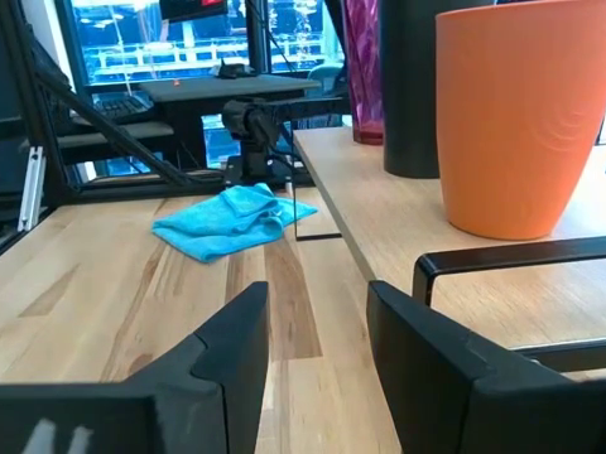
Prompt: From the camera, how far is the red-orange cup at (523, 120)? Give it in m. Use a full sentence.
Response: The camera is separated from the red-orange cup at (523, 120) by 0.175 m.

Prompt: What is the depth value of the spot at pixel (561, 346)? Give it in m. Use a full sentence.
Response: The estimated depth of the spot at pixel (561, 346) from the camera is 0.137 m.

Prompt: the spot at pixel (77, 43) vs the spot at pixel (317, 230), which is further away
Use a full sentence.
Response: In this photo, of the spot at pixel (77, 43) and the spot at pixel (317, 230), the more distant one is the spot at pixel (77, 43).

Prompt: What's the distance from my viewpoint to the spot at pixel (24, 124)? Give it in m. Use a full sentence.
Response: The estimated depth of the spot at pixel (24, 124) from the camera is 0.703 m.

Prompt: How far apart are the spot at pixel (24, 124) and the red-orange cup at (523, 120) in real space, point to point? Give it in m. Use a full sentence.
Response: The real-world distance between the spot at pixel (24, 124) and the red-orange cup at (523, 120) is approximately 0.804 m.

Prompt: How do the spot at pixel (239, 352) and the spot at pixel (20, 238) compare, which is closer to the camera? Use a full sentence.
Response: Looking at the spot at pixel (239, 352) and the spot at pixel (20, 238), the camera sits closer to the spot at pixel (239, 352).

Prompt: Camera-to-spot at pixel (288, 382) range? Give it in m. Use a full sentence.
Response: The camera sees the spot at pixel (288, 382) at a depth of 0.326 m.

